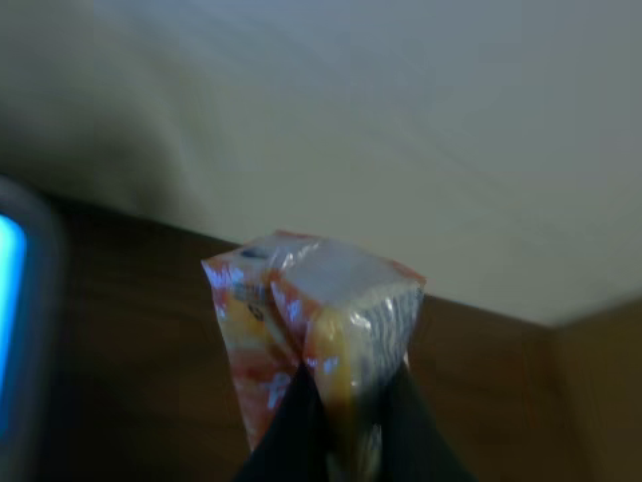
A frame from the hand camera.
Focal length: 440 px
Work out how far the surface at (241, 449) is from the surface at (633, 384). 58 centimetres
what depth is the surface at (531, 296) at 53 centimetres
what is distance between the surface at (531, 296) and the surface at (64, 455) 51 centimetres
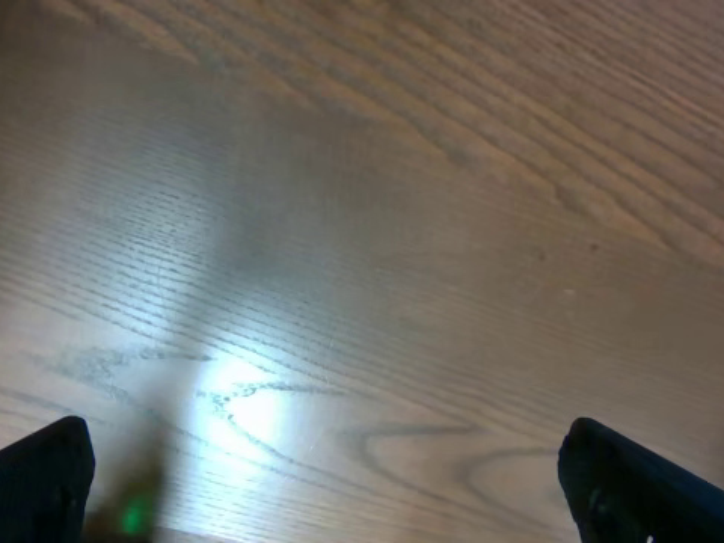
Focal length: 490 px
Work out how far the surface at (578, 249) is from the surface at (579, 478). 30 centimetres
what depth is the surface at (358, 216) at 32 centimetres
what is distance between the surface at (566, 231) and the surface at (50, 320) 36 centimetres
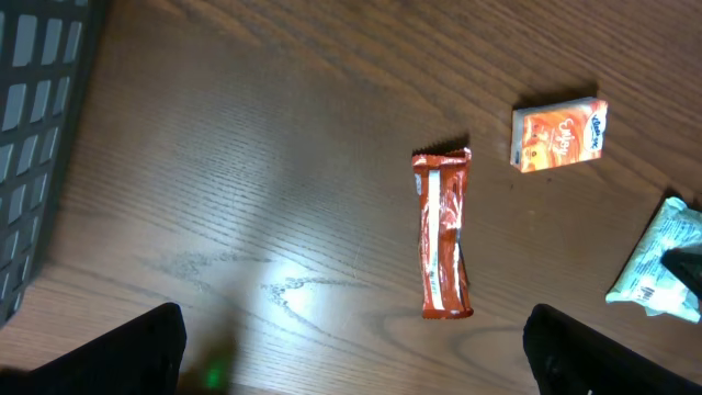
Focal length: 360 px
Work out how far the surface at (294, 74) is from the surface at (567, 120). 23 centimetres
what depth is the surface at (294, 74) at 29 centimetres
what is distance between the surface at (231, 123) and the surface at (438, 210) 20 centimetres
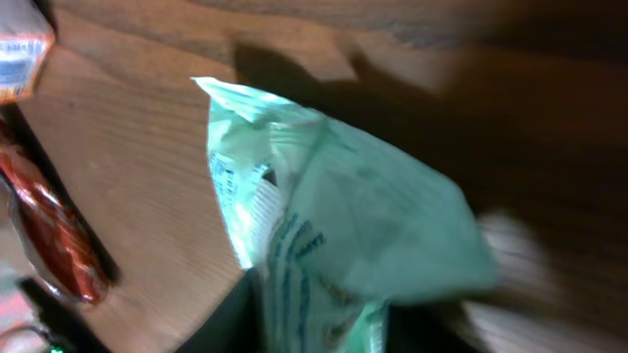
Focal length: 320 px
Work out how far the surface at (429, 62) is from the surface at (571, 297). 6 centimetres
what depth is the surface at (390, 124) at 7 centimetres
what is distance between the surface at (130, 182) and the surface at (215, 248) 6 centimetres
